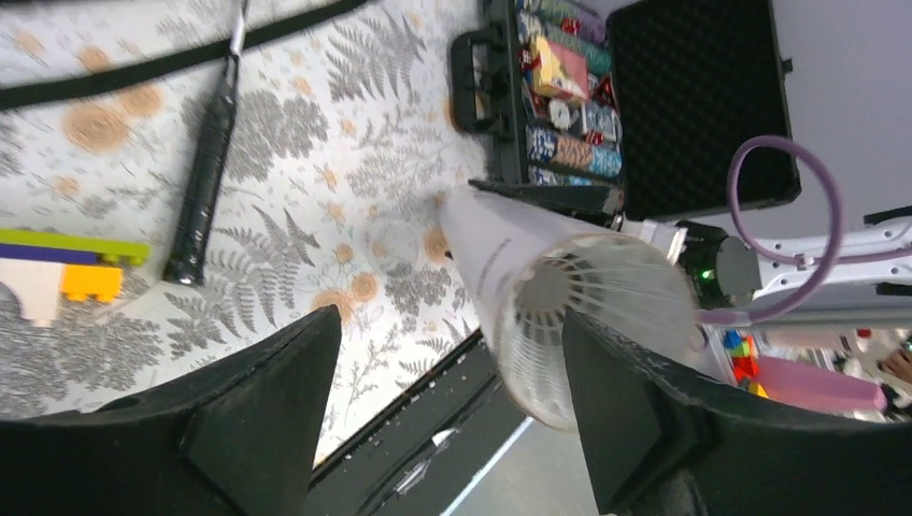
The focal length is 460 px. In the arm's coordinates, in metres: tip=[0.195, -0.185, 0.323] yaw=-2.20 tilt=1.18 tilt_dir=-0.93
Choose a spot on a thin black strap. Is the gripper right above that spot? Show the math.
Thin black strap: at (24, 96)
Going straight down, the gripper lands at: (240, 344)
Gap right in the picture ≈ -0.163 m
Gap up in the picture ≈ 0.172 m
Picture right, in the arm's axes = (cos(yaw), sin(yaw)) = (cos(-2.20), sin(-2.20)) = (-0.589, -0.808)
Picture up, in the arm's axes = (-sin(yaw), cos(yaw)) = (0.808, -0.589)
Move = gap right × picture right + gap up × picture up = -0.163 × (-0.589, -0.808) + 0.172 × (0.808, -0.589) = (0.235, 0.030) m
Goal = tip + move = (0.195, -0.185) + (0.235, 0.030) = (0.430, -0.155) m
Length of the move = √(0.235² + 0.030²) = 0.237 m
Lined up (within 0.02 m)? 0.237 ≥ 0.02, so no
